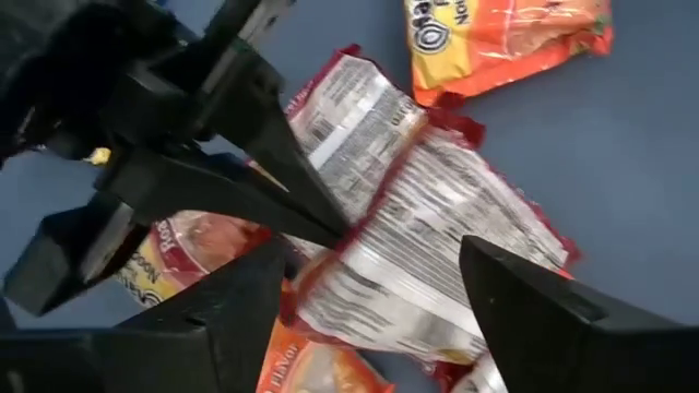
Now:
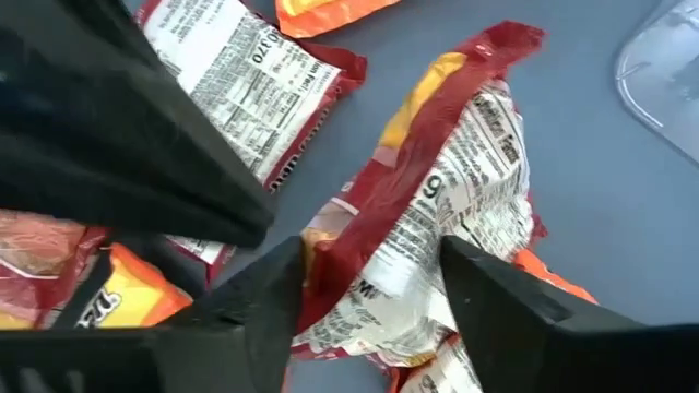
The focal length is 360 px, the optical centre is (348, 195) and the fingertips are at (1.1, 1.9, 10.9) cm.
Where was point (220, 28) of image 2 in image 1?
[367, 97]
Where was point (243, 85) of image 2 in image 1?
[381, 142]
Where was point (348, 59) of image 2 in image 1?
[469, 126]
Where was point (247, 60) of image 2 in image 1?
[386, 122]
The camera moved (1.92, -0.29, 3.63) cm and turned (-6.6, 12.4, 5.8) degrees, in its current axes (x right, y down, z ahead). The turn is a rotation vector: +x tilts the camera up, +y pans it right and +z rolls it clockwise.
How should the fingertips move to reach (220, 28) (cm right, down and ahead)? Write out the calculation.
Match in image 1: (367, 97)
Lens distortion: small
Corrected for the turn = (367, 97) rotated by (6.6, -12.4, -5.8) degrees = (275, 51)
Shift in x = 275 - 220 = 55 px
Pixels from centre = 275 - 348 = -73 px
Depth = (focal length * move right - pixels from centre * move ahead) / shift = (360 * 1.92 - (-73) * 3.63) / 55 = (691.2 - (-264.99)) / 55 = 956.19 / 55 = 17.4 cm
Right of the camera = (x - centre x) * depth / focal length = (220 - 348) * 17.4 / 360 = -6.2 cm
Down from the camera = (y - centre y) * depth / focal length = (28 - 195) * 17.4 / 360 = -8.1 cm
Offset = (right, down, depth) - fingertips = (-6.2, -8.1, 17.4) - (1.1, 1.9, 10.9) = (-7.3, -10.0, 6.5) cm
Is that point where the fingertips would close? no
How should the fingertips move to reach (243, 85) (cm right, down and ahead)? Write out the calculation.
Match in image 1: (381, 142)
Lens distortion: small
Corrected for the turn = (381, 142) rotated by (6.6, -12.4, -5.8) degrees = (295, 99)
Shift in x = 295 - 243 = 52 px
Pixels from centre = 295 - 348 = -53 px
Depth = (focal length * move right - pixels from centre * move ahead) / shift = (360 * 1.92 - (-53) * 3.63) / 52 = (691.2 - (-192.39)) / 52 = 883.59 / 52 = 17.0 cm
Right of the camera = (x - centre x) * depth / focal length = (243 - 348) * 17.0 / 360 = -5.0 cm
Down from the camera = (y - centre y) * depth / focal length = (85 - 195) * 17.0 / 360 = -5.2 cm
Offset = (right, down, depth) - fingertips = (-5.0, -5.2, 17.0) - (1.1, 1.9, 10.9) = (-6.1, -7.1, 6.1) cm
Is that point where the fingertips would close? no
